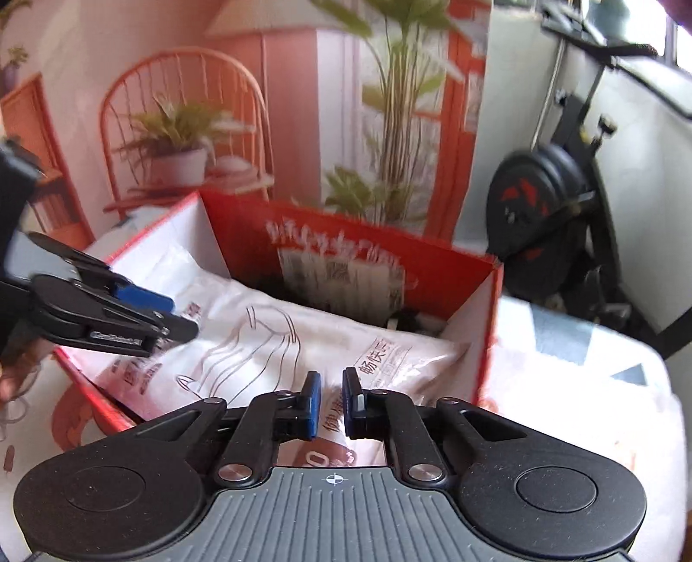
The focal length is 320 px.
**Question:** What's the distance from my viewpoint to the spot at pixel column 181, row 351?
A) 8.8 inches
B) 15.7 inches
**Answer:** A

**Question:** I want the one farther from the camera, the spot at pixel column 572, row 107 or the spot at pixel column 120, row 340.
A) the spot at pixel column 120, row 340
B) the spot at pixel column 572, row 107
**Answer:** B

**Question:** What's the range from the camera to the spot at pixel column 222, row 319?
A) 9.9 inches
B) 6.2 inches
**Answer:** A

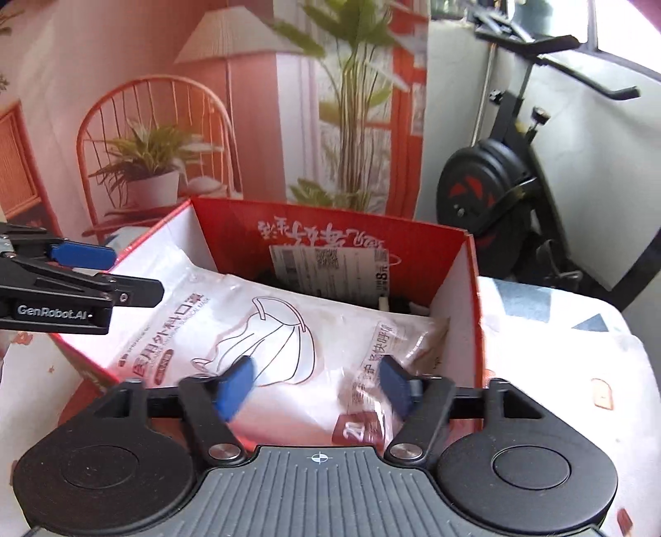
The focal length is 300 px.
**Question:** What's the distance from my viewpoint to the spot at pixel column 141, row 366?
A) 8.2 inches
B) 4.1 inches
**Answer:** A

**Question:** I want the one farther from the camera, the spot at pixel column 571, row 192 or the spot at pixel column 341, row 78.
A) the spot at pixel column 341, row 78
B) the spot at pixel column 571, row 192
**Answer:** B

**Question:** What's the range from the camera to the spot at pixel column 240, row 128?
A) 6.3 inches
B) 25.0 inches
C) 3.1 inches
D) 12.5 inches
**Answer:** B

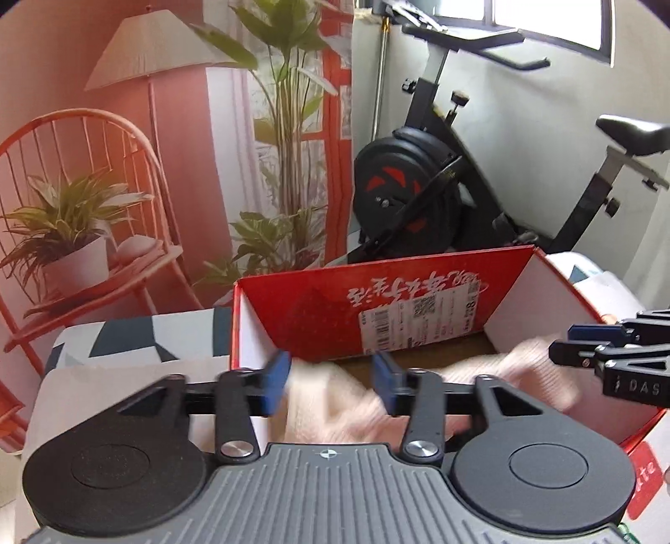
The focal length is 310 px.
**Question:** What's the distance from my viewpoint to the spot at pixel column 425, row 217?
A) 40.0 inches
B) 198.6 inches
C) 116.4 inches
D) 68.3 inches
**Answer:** A

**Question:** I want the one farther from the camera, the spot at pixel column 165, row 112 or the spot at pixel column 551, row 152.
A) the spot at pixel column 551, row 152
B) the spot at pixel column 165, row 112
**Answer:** A

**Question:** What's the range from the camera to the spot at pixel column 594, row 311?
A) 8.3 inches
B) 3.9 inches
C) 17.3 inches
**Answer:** A

